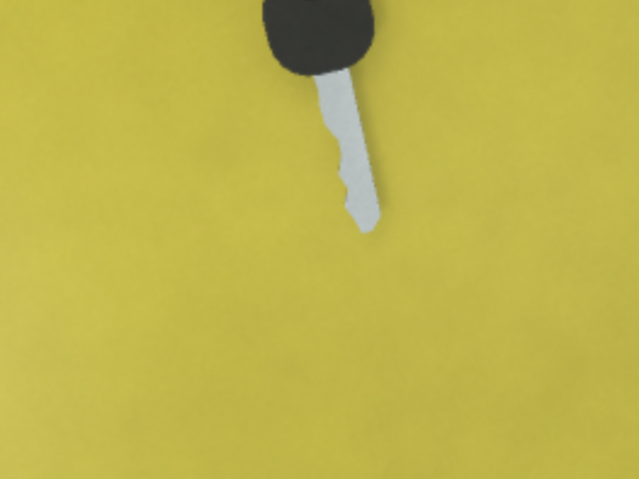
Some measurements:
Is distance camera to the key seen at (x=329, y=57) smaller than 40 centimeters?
yes
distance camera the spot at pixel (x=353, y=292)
I'd estimate 21.6 centimeters.
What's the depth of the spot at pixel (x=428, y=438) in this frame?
Around 23.3 centimeters.
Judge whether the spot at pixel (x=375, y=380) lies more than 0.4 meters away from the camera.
no
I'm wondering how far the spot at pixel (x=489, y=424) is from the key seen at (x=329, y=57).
Estimated: 9.3 centimeters.
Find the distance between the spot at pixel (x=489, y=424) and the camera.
Roughly 23.1 centimeters.
